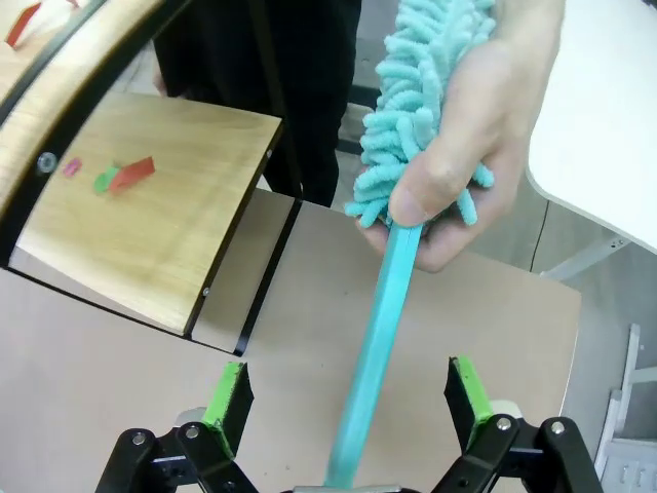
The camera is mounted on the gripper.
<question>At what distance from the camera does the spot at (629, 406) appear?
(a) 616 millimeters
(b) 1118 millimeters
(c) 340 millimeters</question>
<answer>b</answer>
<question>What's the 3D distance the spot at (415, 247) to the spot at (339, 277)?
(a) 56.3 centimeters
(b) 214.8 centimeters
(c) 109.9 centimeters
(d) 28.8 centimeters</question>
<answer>d</answer>
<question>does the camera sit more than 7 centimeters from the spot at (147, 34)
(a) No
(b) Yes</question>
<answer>b</answer>
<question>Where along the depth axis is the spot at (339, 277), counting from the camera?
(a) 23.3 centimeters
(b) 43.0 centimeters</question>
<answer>b</answer>
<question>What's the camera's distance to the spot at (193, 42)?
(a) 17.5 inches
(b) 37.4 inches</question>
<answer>a</answer>
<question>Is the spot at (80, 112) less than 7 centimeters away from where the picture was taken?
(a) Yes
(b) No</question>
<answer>b</answer>
